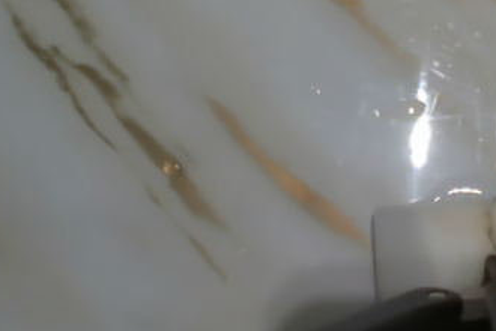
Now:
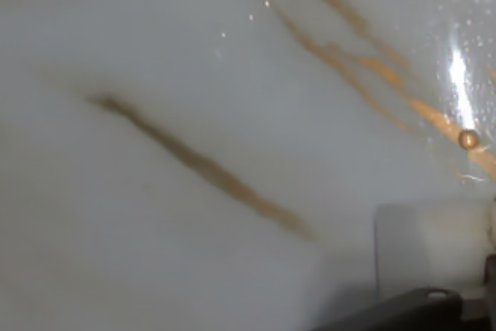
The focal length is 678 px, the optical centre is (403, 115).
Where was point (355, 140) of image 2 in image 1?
[56, 148]
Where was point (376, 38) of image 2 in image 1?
[102, 48]
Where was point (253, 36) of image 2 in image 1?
out of view
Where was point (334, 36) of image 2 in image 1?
[59, 39]
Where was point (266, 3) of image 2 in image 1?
out of view
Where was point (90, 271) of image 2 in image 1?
out of view
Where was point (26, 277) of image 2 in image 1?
out of view
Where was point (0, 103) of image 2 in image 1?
out of view
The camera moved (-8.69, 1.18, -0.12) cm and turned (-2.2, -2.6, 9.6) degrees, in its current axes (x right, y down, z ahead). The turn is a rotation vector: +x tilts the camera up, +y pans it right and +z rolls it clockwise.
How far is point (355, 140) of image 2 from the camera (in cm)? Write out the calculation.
Same point in image 1: (56, 148)
Lens distortion: small
Corrected for the turn = (56, 148) rotated by (2.2, 2.6, -9.6) degrees = (103, 175)
Parallax in x = 103 - 355 = -252 px
Pixels from centre = 103 - 403 = -300 px
Depth = (focal length * move right - pixels from centre * move ahead) / parallax = (678 * (-8.69) - (-300) * (-0.12)) / (-252) = (-5891.82 - 36) / (-252) = -5927.82 / (-252) = 23.5 cm
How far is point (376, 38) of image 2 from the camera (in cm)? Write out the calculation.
Same point in image 1: (102, 48)
Lens distortion: small
Corrected for the turn = (102, 48) rotated by (2.2, 2.6, -9.6) degrees = (128, 71)
Parallax in x = 128 - 376 = -248 px
Pixels from centre = 128 - 403 = -275 px
Depth = (focal length * move right - pixels from centre * move ahead) / parallax = (678 * (-8.69) - (-275) * (-0.12)) / (-248) = (-5891.82 - 33) / (-248) = -5924.82 / (-248) = 23.9 cm
